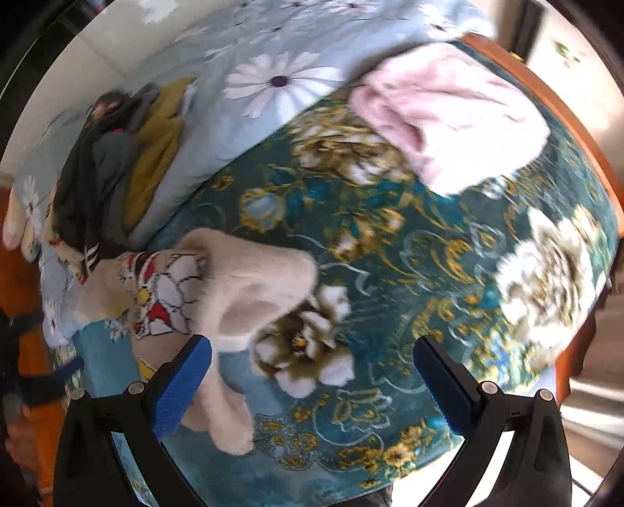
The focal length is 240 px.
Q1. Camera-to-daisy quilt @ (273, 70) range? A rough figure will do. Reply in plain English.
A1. 13 in, roughly.

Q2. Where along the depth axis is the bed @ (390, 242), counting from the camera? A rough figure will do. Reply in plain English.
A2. Depth: 11 in.

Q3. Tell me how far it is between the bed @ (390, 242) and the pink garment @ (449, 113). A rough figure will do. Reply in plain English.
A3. Estimated: 8 in.

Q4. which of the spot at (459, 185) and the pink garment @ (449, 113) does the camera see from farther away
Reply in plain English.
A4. The more distant is the spot at (459, 185).

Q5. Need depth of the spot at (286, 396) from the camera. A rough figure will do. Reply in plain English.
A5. Its depth is about 11 in.

